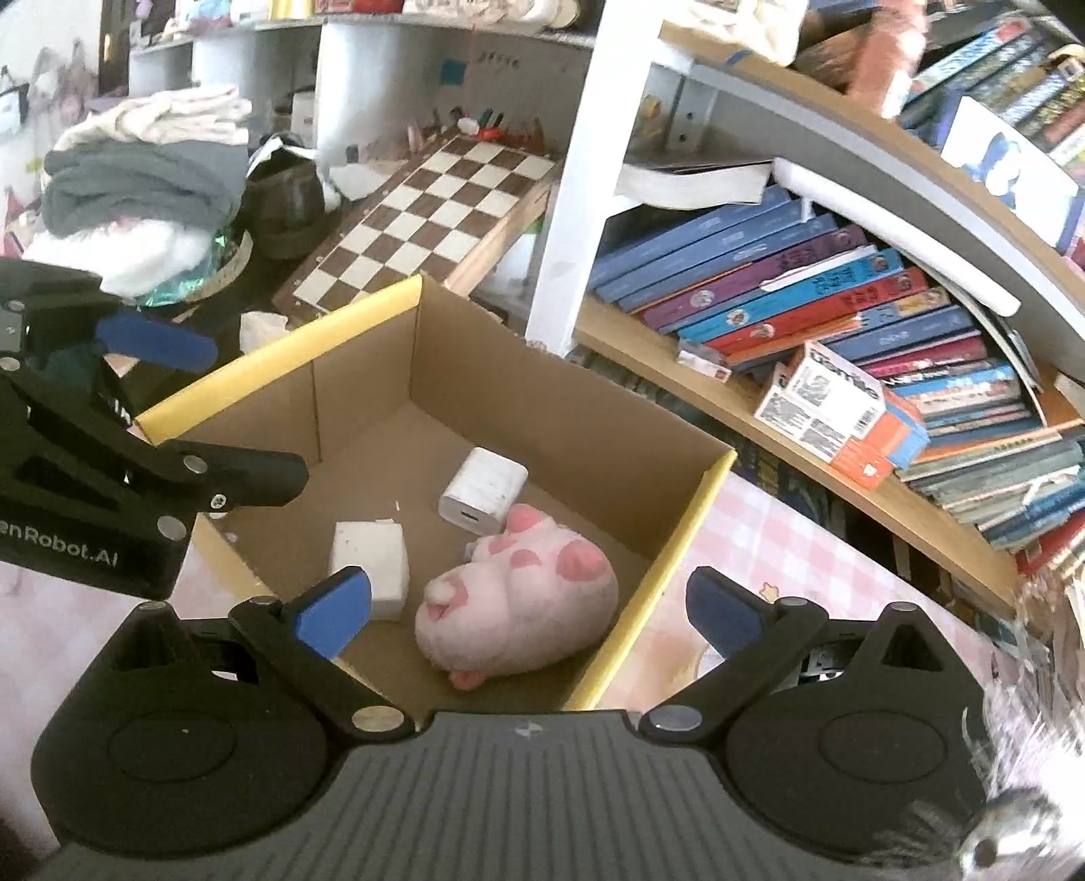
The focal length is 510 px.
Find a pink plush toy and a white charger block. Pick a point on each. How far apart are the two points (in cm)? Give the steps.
Pink plush toy: at (533, 598), depth ≈ 23.2 cm
White charger block: at (480, 497), depth ≈ 32.1 cm
Gap in the image plane ≈ 5.1 cm
Depth gap = 32.1 - 23.2 = 8.9 cm
Straight-line distance = sqrt(gap in the image plane^2 + depth gap^2) = sqrt(5.1^2 + 8.9^2) = 10.3 cm
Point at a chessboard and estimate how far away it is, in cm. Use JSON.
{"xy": [458, 206], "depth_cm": 42.6}
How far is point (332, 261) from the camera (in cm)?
41.7
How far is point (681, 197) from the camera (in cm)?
36.5
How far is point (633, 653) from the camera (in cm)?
29.6
